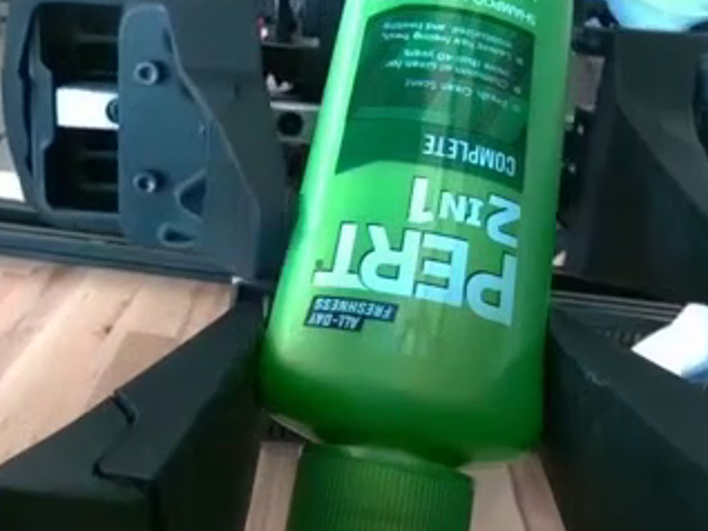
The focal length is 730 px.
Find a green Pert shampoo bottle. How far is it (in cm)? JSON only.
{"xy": [400, 364], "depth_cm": 9.0}
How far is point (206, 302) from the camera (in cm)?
56.1
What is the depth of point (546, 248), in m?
0.104
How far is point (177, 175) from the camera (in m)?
0.165
